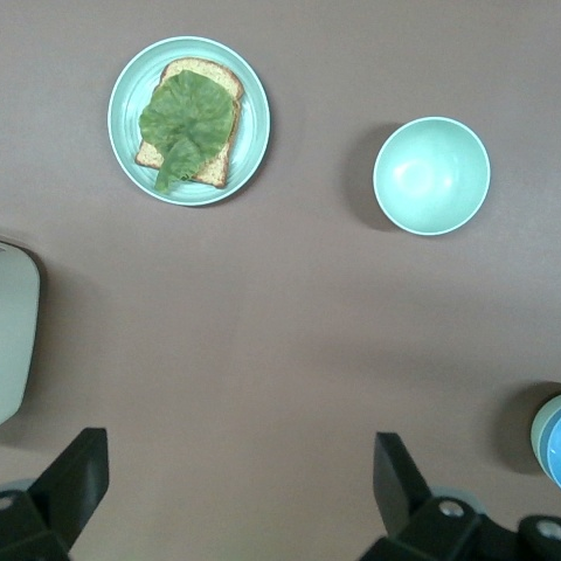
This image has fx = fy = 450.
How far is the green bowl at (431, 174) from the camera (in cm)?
51.9
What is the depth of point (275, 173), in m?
0.58
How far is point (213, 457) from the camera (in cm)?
64.5
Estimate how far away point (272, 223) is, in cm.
59.2
